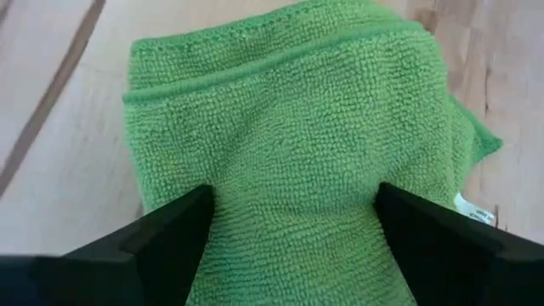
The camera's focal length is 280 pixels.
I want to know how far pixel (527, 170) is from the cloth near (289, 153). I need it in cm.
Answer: approx 12.5 centimeters
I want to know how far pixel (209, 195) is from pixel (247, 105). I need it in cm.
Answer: approx 3.6 centimeters
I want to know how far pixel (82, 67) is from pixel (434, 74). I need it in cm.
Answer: approx 13.9 centimeters
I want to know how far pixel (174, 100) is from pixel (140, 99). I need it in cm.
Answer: approx 1.3 centimeters
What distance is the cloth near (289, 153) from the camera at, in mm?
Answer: Roughly 96 millimeters from the viewpoint.
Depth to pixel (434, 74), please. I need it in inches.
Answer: Around 4.0 inches.
